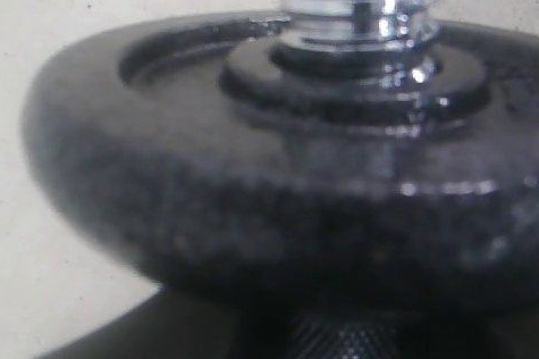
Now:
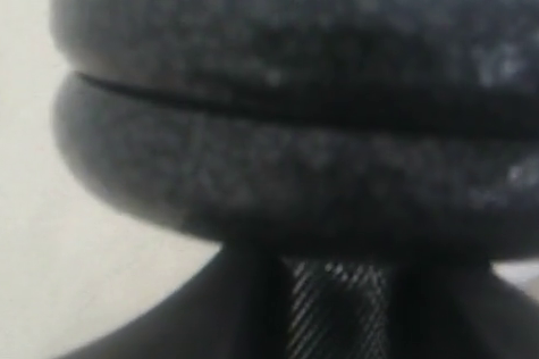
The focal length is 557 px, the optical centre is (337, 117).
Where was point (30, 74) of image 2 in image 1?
out of view
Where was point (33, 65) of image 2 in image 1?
out of view
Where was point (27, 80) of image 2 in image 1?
out of view
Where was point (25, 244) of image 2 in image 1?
out of view
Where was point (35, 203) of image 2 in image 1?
out of view
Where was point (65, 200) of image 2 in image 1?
out of view
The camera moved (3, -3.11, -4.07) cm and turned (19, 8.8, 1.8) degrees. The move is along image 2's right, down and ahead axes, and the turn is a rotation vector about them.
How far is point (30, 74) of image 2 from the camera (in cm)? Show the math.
In image 1: out of view, so can't triangulate
Estimated depth ≈ 27.2 cm
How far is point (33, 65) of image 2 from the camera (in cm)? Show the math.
In image 1: out of view, so can't triangulate
Estimated depth ≈ 27.3 cm
